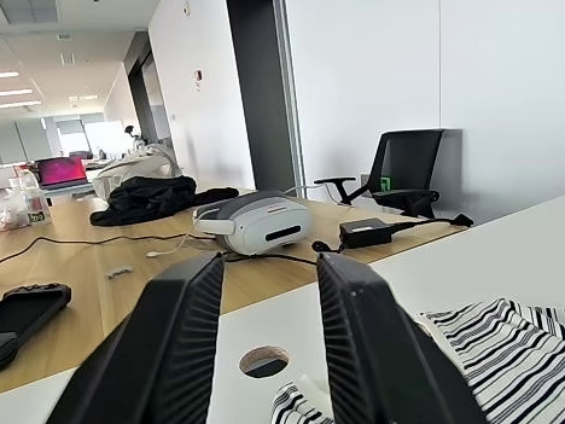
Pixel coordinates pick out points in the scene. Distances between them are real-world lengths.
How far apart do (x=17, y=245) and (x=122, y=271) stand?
501 mm

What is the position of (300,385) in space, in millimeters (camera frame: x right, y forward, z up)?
(14, 276, -137)

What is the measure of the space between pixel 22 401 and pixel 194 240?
0.494 meters

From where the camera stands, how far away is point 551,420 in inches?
9.21

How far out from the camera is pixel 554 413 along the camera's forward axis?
239 mm

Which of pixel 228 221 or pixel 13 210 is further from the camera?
pixel 13 210

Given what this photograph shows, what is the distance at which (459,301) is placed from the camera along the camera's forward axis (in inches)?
15.93

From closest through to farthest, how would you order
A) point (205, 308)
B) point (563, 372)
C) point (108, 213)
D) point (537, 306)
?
point (205, 308)
point (563, 372)
point (537, 306)
point (108, 213)

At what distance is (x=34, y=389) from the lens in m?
0.341

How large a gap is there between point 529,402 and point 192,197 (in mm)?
1159

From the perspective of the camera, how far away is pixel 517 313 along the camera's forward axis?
13.82 inches

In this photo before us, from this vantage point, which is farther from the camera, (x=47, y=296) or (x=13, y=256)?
(x=13, y=256)

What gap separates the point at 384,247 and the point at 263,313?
28.2 cm

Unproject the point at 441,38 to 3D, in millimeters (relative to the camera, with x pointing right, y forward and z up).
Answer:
(571, 1385, 620)

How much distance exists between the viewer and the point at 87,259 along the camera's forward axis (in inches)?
30.53

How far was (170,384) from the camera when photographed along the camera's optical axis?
0.189 ft

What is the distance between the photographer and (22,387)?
347 millimetres

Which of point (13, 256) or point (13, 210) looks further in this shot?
point (13, 210)

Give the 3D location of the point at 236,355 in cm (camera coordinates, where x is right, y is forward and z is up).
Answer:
(-4.7, 35.7, -14.5)

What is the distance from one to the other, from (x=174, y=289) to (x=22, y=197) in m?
1.508

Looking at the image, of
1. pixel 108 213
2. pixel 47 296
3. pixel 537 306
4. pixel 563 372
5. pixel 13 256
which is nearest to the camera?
pixel 563 372

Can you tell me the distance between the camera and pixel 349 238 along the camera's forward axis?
2.089ft

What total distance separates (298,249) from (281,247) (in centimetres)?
3.9
